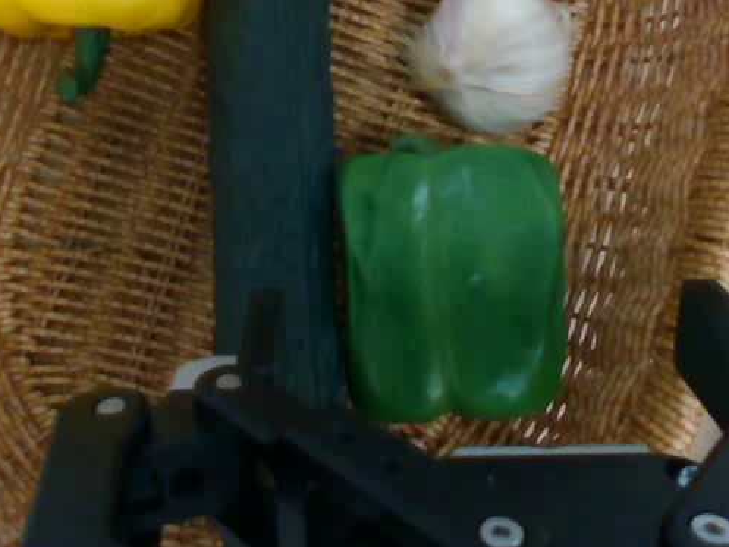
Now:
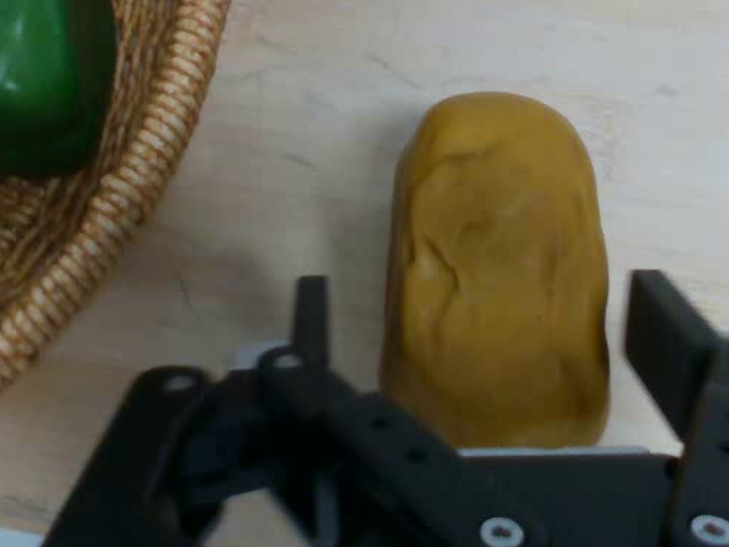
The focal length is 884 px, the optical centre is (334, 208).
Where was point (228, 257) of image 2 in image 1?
hidden
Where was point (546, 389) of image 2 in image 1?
out of view
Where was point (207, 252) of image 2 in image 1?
hidden
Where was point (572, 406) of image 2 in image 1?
out of view
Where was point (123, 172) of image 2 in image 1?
hidden
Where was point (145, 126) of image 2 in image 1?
hidden
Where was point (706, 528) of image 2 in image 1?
on the gripper
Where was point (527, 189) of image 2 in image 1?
out of view
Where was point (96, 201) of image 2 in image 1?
hidden
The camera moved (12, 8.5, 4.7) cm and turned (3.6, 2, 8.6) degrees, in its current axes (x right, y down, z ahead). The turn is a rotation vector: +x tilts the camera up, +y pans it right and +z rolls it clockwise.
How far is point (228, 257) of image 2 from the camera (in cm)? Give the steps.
Same point in image 1: hidden, so can't triangulate
Depth by eye ≈ 24.7 cm
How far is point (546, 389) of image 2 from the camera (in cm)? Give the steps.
Same point in image 1: out of view, so can't triangulate
Depth by eye ≈ 18.6 cm
